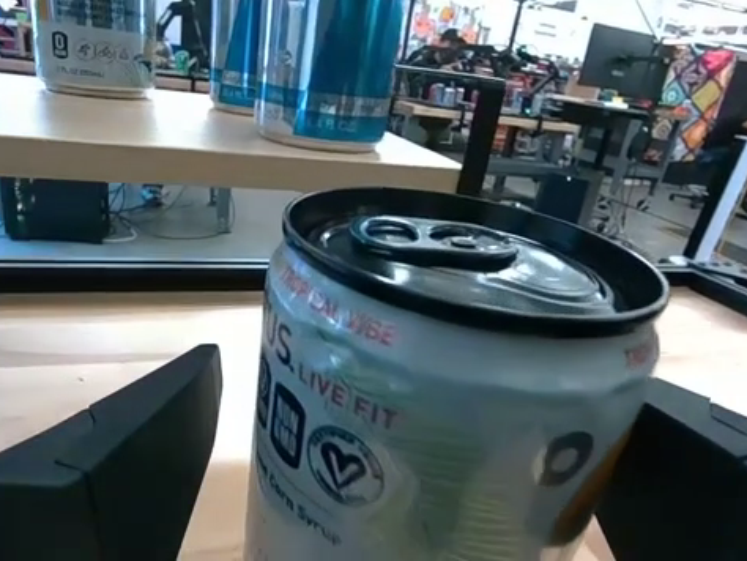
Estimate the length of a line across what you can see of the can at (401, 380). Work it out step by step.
Real size ≈ 5.3 cm
Edge pixels: (259, 369), (643, 399)
Size in the image = √((643 − 259)² + (399 − 369)²) = 385 px
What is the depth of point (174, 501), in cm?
8.2
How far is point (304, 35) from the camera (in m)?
0.176
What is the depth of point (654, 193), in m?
5.074
